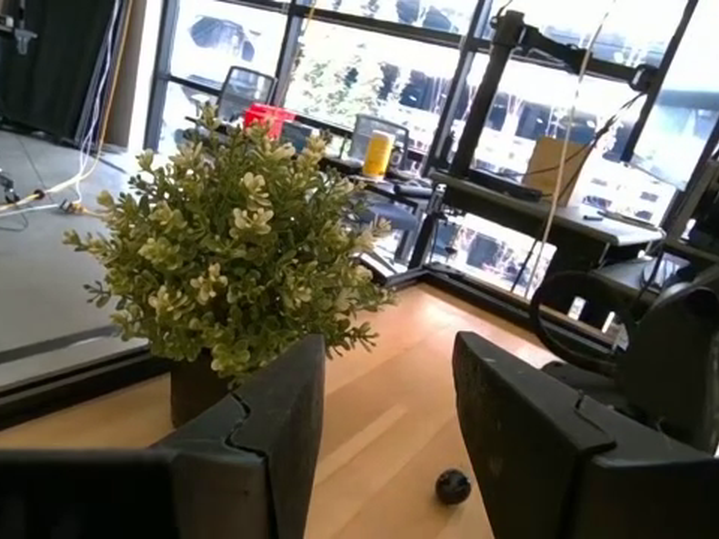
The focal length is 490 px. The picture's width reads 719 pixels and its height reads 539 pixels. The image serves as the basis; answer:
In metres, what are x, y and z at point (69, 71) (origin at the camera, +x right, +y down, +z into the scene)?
(-2.190, -1.499, 3.567)

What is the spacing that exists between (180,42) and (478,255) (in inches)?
115.01

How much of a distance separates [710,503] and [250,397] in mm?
57

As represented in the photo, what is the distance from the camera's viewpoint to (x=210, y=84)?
3826 millimetres

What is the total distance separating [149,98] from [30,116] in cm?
89.6

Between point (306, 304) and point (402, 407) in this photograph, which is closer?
point (306, 304)

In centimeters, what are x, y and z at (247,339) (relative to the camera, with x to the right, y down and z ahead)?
(-6.0, 3.7, 25.9)

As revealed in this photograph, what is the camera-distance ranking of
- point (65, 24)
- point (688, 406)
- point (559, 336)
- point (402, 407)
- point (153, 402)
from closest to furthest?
point (688, 406) < point (153, 402) < point (402, 407) < point (559, 336) < point (65, 24)

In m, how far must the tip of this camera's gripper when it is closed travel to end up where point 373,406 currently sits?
0.366

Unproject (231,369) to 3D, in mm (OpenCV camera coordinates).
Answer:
(-65, 50, 242)

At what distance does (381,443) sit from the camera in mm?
411

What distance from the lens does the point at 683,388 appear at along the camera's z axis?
0.814 ft

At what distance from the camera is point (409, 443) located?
421 mm

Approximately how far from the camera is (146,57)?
149.32 inches

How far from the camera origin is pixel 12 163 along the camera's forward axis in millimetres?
3173

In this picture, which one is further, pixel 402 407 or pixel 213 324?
pixel 402 407

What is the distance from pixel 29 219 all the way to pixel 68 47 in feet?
5.555

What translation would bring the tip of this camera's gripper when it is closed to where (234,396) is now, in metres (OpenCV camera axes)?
(-0.026, 0.000, -0.035)

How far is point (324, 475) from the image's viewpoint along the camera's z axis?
1.154ft

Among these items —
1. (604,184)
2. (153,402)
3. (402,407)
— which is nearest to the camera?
(153,402)

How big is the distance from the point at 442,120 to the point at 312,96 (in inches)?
38.41

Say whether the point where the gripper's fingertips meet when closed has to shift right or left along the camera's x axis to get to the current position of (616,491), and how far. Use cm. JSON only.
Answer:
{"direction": "right", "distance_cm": 2.1}

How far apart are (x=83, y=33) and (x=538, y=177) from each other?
370.5 cm

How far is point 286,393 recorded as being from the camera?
2.97 inches

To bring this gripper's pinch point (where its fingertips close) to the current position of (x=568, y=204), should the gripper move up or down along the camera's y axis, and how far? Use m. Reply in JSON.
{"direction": "up", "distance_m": 0.182}

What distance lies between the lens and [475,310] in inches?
31.39
